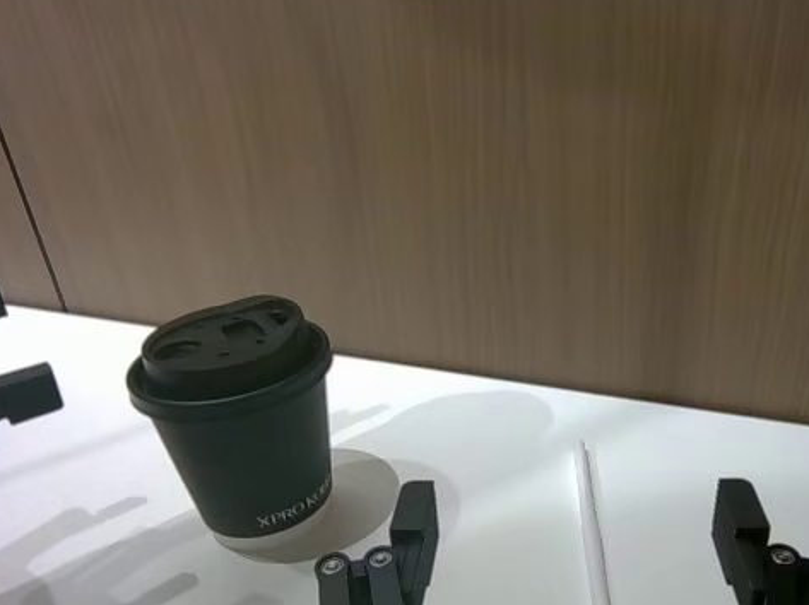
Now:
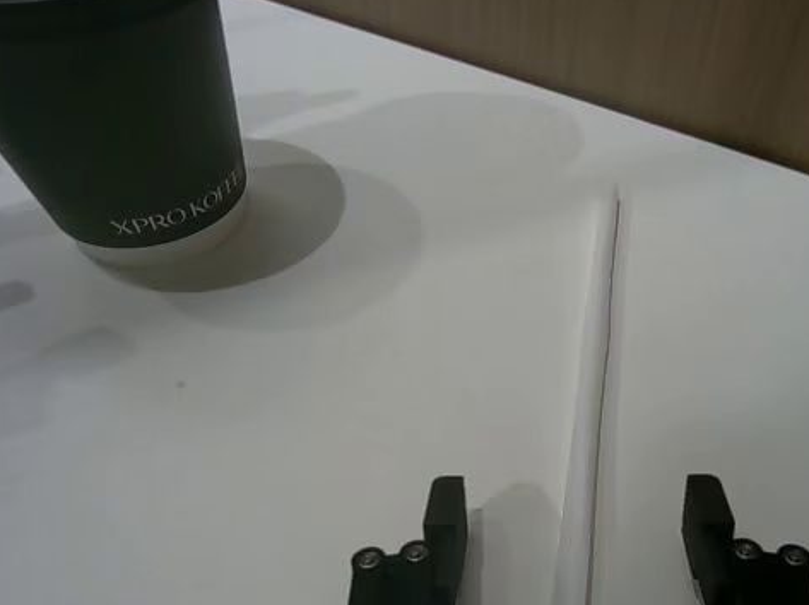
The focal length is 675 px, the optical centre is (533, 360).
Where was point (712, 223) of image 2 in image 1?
[653, 454]
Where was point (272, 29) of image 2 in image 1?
hidden
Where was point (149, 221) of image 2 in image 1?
[281, 514]
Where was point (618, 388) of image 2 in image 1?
[615, 574]
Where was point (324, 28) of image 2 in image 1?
[351, 364]
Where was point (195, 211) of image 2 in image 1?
[309, 502]
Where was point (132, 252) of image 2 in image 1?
[269, 537]
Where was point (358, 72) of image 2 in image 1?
[384, 391]
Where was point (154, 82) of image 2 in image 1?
[298, 426]
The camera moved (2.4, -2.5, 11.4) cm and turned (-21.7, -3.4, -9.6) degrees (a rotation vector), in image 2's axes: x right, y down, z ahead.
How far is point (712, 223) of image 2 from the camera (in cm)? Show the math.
Same point in image 1: (653, 454)
Lens distortion: small
Without the rotation = (653, 454) rotated by (21.7, 3.4, 9.6) degrees = (701, 218)
Shift in x = 701 − 712 = -11 px
Pixels from centre = 701 − 533 = 168 px
Depth = (focal length × move right − pixels from centre × move ahead) ÷ shift = (675 × 2.4 − 168 × 11.4) ÷ (-11) = (1620 − 1915.2) ÷ (-11) = -295.2 ÷ (-11) = 26.8 cm
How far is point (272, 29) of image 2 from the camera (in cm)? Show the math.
Same point in image 1: hidden, so can't triangulate
Depth by eye ≈ 35.9 cm
